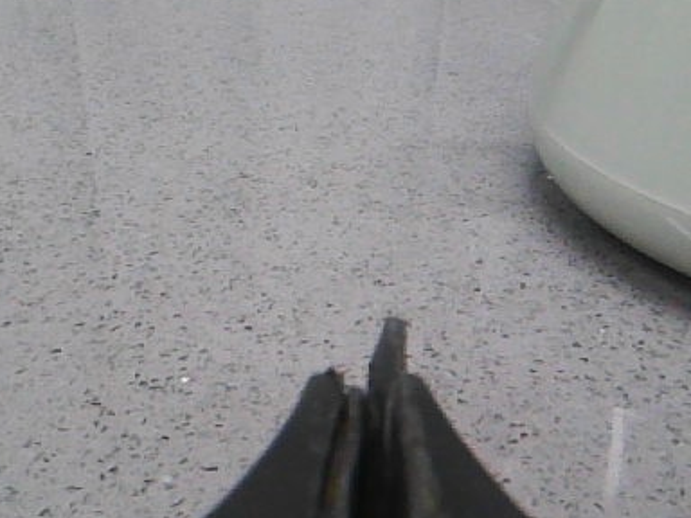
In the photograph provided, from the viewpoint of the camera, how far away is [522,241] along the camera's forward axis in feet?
1.076

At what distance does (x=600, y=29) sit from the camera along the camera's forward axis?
28.7 cm

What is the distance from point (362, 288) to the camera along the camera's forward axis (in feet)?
0.956

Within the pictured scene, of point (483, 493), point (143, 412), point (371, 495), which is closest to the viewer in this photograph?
point (483, 493)

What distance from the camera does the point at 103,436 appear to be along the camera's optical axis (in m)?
0.223

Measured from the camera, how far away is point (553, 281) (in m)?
0.303

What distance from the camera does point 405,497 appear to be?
0.092 meters

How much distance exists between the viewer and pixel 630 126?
279 millimetres

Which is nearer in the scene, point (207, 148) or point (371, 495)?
point (371, 495)

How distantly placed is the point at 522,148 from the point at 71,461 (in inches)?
10.59

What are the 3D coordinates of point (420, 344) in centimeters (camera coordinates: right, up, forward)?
(2.2, -2.6, 26.5)

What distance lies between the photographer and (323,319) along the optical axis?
0.274 metres

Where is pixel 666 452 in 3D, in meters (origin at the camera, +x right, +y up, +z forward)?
(0.083, -0.050, 0.228)

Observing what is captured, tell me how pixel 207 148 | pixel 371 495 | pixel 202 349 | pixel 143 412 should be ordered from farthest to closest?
pixel 207 148
pixel 202 349
pixel 143 412
pixel 371 495

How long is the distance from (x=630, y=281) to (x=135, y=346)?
0.551ft

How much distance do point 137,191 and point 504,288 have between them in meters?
0.149

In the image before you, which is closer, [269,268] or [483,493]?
[483,493]

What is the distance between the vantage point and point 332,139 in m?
0.411

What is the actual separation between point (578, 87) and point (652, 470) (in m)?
0.138

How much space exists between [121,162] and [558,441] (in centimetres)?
22.4

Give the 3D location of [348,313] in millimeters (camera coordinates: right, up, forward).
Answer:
(1, -17, 278)

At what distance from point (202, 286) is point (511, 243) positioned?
0.380 feet

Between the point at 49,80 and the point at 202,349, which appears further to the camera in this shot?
the point at 49,80
